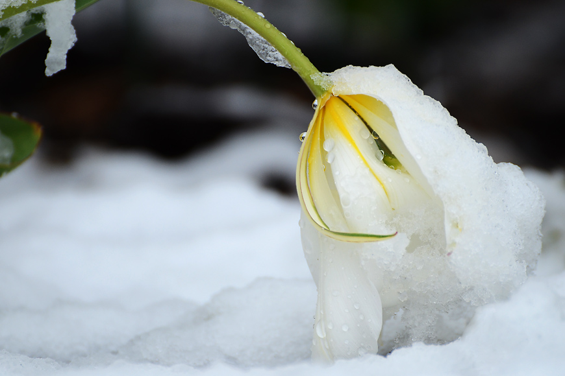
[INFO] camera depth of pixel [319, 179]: 12.7 cm.
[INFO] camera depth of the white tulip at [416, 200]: 12.1 cm.
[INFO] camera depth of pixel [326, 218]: 12.4 cm.
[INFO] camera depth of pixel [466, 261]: 11.7 cm.
